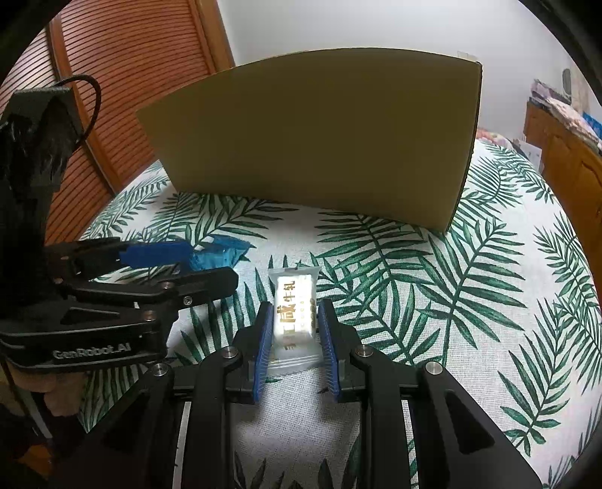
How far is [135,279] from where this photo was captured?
176 millimetres

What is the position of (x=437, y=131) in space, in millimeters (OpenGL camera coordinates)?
(79, 65, -98)

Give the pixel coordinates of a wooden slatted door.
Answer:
(132, 75)

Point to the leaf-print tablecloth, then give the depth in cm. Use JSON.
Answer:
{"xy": [470, 301], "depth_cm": 11.0}

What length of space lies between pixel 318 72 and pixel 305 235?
0.372 ft

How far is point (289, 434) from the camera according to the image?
3.37 inches

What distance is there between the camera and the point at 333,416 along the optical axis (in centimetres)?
8.9

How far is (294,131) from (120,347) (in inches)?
6.04

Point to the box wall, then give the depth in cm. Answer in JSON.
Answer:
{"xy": [320, 135], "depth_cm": 13.5}

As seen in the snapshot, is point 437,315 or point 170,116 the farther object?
point 170,116

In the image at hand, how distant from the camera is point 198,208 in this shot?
230 mm

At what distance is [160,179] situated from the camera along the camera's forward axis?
31.9 cm

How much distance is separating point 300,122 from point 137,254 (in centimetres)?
14.5

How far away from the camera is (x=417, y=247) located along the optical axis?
0.14 metres

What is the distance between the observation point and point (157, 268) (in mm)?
180

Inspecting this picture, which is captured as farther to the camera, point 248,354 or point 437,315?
point 437,315

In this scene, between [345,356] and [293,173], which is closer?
[345,356]

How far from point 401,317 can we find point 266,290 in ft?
0.28

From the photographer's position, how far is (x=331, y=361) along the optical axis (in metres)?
0.08

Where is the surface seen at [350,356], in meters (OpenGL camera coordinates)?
(0.020, -0.039, -0.076)
